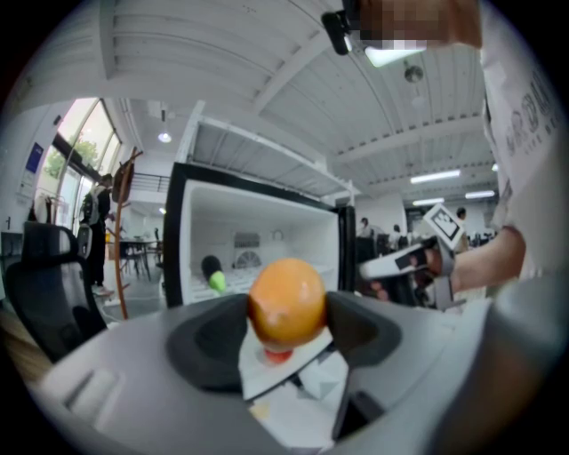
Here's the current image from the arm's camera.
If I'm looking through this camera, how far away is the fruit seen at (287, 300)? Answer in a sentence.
The camera is 3 inches from the fruit seen at (287, 300).
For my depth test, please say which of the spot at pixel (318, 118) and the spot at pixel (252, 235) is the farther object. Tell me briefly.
Probably the spot at pixel (318, 118).
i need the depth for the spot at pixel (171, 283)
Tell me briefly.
5 inches, roughly.
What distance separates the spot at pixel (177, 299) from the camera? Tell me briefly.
Approximately 5 inches.
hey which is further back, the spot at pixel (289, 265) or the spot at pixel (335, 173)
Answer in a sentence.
I'd go with the spot at pixel (335, 173).
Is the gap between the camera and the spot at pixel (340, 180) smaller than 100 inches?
Yep
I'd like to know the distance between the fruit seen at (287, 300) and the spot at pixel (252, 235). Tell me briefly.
Estimated: 14 inches.
